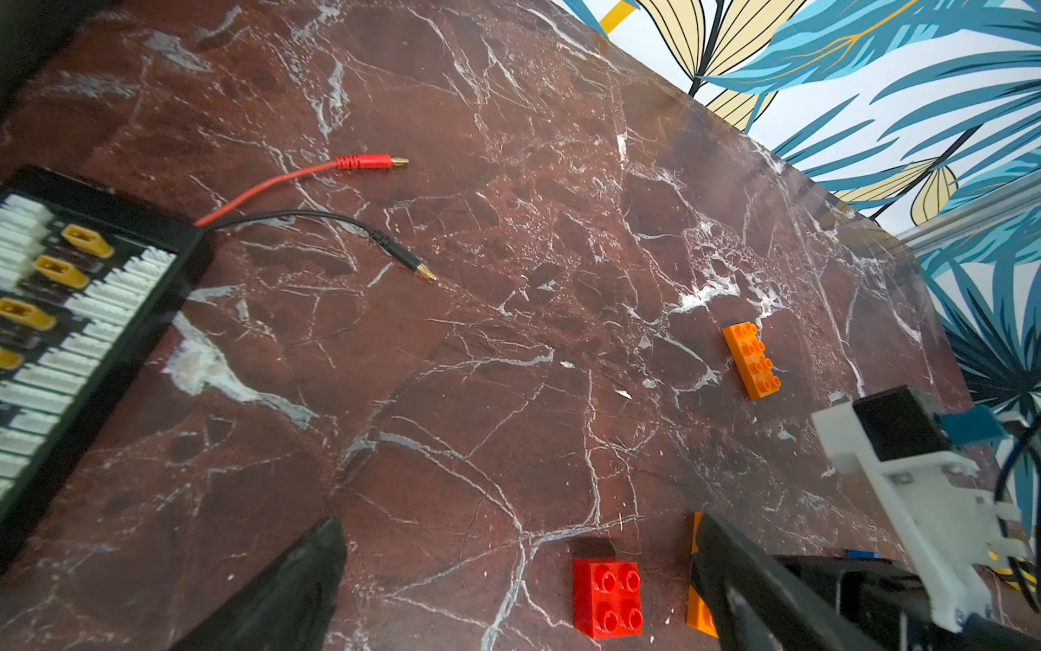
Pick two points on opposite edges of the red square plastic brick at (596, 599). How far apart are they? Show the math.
True size ≈ 3.7 cm
Edges: (573, 600), (639, 599)
Apparent size = √((639 − 573)² + (600 − 599)²) = 66 px
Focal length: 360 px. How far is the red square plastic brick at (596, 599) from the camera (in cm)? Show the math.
Depth = focal length × true size ÷ apparent size = 360 × 3.7 ÷ 66 = 20.2 cm
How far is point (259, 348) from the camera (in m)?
0.182
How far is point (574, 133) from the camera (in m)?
0.350
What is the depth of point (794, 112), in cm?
51.2
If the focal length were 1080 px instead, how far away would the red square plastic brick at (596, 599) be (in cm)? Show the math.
Depth = focal length × true size ÷ apparent size = 1080 × 3.7 ÷ 66 = 60.5 cm
